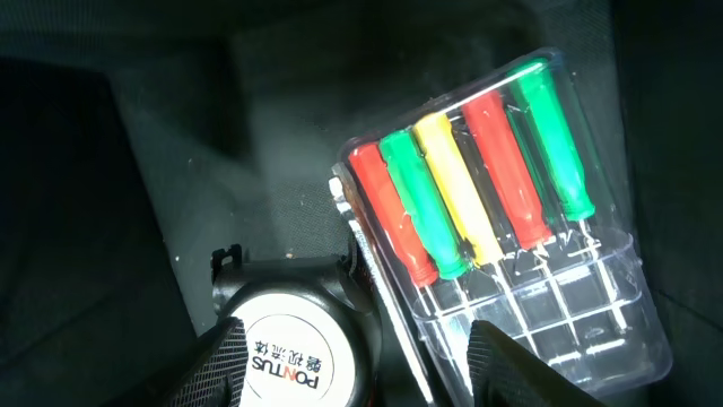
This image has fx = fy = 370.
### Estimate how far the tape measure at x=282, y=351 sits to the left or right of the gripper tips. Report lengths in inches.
left by 0.9in

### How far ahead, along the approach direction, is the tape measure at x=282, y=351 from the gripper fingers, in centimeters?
0.7cm

